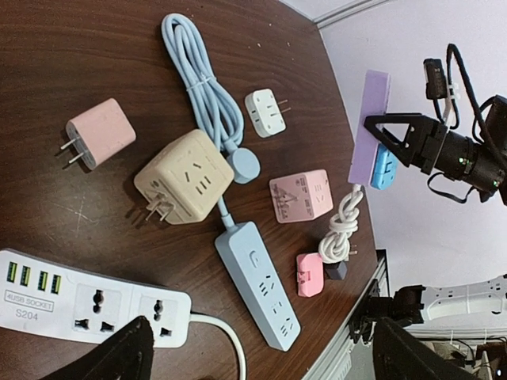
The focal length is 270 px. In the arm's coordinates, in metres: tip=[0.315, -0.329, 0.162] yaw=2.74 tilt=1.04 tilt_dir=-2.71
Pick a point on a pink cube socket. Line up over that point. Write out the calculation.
Pink cube socket: pixel (302, 197)
Spot straight below the gripper: (135, 298)
Gap right in the picture ≈ 0.194 m
Gap up in the picture ≈ 0.114 m
Picture right, in the arm's axes = (cos(yaw), sin(yaw)) = (cos(2.74), sin(2.74)) = (-0.920, 0.391)
Picture up, in the arm's axes = (-sin(yaw), cos(yaw)) = (-0.391, -0.920)
Move = gap right * picture right + gap up * picture up = 0.194 * (-0.920, 0.391) + 0.114 * (-0.391, -0.920) = (-0.223, -0.029) m
Goal = tip + move = (0.315, -0.329) + (-0.223, -0.029) = (0.092, -0.358) m
Length of the move = sqrt((-0.223)^2 + (-0.029)^2) = 0.225 m
Lined up to begin with (within 0.02 m)? 0.225 >= 0.02, so no
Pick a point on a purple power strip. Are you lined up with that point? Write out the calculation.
Purple power strip: pixel (377, 83)
Spot straight below the gripper: (135, 298)
Gap right in the picture ≈ 0.206 m
Gap up in the picture ≈ 0.248 m
Picture right, in the arm's axes = (cos(yaw), sin(yaw)) = (cos(2.74), sin(2.74)) = (-0.920, 0.391)
Picture up, in the arm's axes = (-sin(yaw), cos(yaw)) = (-0.391, -0.920)
Move = gap right * picture right + gap up * picture up = 0.206 * (-0.920, 0.391) + 0.248 * (-0.391, -0.920) = (-0.286, -0.148) m
Goal = tip + move = (0.315, -0.329) + (-0.286, -0.148) = (0.029, -0.477) m
Length of the move = sqrt((-0.286)^2 + (-0.148)^2) = 0.322 m
Lined up (within 0.02 m)? 0.322 >= 0.02, so no
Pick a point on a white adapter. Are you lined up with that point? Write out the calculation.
White adapter: pixel (184, 181)
Spot straight below the gripper: (135, 298)
Gap right in the picture ≈ 0.019 m
Gap up in the picture ≈ 0.088 m
Picture right, in the arm's axes = (cos(yaw), sin(yaw)) = (cos(2.74), sin(2.74)) = (-0.920, 0.391)
Picture up, in the arm's axes = (-sin(yaw), cos(yaw)) = (-0.391, -0.920)
Move = gap right * picture right + gap up * picture up = 0.019 * (-0.920, 0.391) + 0.088 * (-0.391, -0.920) = (-0.052, -0.074) m
Goal = tip + move = (0.315, -0.329) + (-0.052, -0.074) = (0.263, -0.403) m
Length of the move = sqrt((-0.052)^2 + (-0.074)^2) = 0.090 m
Lined up (within 0.02 m)? 0.090 >= 0.02, so no
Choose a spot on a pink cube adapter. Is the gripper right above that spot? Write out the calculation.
Pink cube adapter: pixel (101, 131)
Spot straight below the gripper: (135, 298)
Gap right in the picture ≈ -0.045 m
Gap up in the picture ≈ 0.119 m
Picture right, in the arm's axes = (cos(yaw), sin(yaw)) = (cos(2.74), sin(2.74)) = (-0.920, 0.391)
Picture up, in the arm's axes = (-sin(yaw), cos(yaw)) = (-0.391, -0.920)
Move = gap right * picture right + gap up * picture up = -0.045 * (-0.920, 0.391) + 0.119 * (-0.391, -0.920) = (-0.005, -0.127) m
Goal = tip + move = (0.315, -0.329) + (-0.005, -0.127) = (0.310, -0.456) m
Length of the move = sqrt((-0.005)^2 + (-0.127)^2) = 0.127 m
Lined up (within 0.02 m)? 0.127 >= 0.02, so no
